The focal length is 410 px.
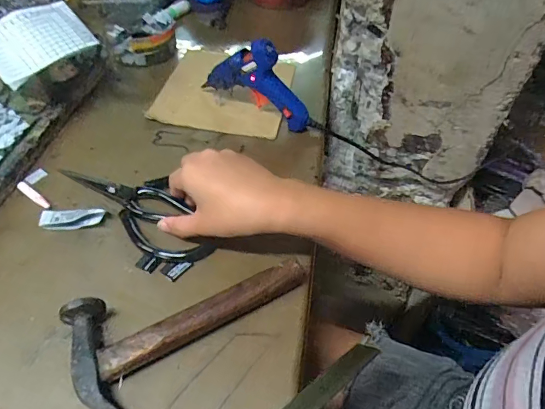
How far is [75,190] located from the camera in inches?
16.67

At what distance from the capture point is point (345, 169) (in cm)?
61.0

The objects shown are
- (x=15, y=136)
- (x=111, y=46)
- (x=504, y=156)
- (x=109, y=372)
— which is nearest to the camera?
(x=109, y=372)

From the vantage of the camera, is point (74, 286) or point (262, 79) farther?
point (262, 79)

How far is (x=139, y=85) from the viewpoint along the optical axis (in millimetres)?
553

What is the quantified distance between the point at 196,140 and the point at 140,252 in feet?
0.536

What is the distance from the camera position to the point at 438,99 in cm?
47.6

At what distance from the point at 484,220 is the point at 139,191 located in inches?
12.49

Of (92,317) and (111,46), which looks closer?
(92,317)

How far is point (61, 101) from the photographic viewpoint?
0.493m

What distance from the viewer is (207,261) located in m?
0.371

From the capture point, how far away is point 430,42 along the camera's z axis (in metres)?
0.429

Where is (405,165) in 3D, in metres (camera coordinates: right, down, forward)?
(0.179, -0.052, 0.556)

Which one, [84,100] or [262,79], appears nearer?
[262,79]

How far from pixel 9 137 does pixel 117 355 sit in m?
0.293

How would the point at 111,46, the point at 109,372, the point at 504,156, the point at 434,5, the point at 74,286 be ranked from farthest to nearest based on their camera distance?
the point at 504,156, the point at 111,46, the point at 434,5, the point at 74,286, the point at 109,372

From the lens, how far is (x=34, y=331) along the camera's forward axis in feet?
1.076

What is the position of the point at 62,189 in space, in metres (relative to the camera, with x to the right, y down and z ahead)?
(-0.216, -0.015, 0.426)

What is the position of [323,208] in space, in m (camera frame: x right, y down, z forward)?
(0.040, 0.003, 0.325)

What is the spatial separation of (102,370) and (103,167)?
9.11 inches

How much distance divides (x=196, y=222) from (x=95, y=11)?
1.611ft

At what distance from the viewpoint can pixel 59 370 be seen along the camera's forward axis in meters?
0.309

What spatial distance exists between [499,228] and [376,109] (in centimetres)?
22.8
